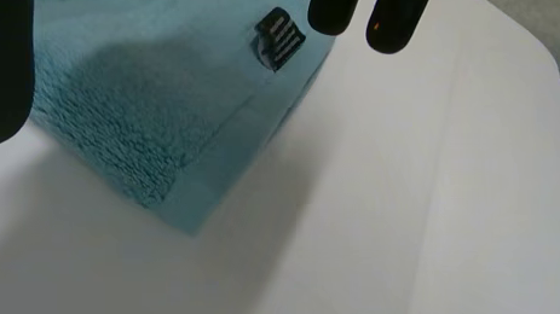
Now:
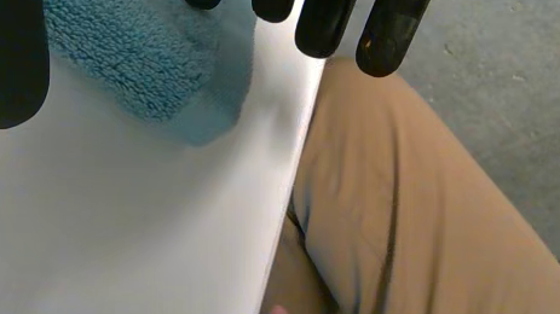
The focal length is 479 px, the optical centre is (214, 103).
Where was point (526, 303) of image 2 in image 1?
out of view
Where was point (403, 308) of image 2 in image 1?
out of view
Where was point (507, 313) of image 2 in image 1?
out of view
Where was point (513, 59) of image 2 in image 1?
out of view
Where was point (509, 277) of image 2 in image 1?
out of view
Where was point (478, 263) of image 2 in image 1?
out of view
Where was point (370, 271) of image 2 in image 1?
out of view
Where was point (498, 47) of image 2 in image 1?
out of view
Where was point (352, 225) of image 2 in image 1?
out of view
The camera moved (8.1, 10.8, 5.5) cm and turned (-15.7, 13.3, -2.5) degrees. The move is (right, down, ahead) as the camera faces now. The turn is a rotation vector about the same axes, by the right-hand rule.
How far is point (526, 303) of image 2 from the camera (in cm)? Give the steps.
Same point in image 1: out of view, so can't triangulate
Depth by eye ≈ 33.2 cm
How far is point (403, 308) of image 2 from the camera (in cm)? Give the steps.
Same point in image 1: out of view, so can't triangulate
Depth by eye ≈ 34.4 cm
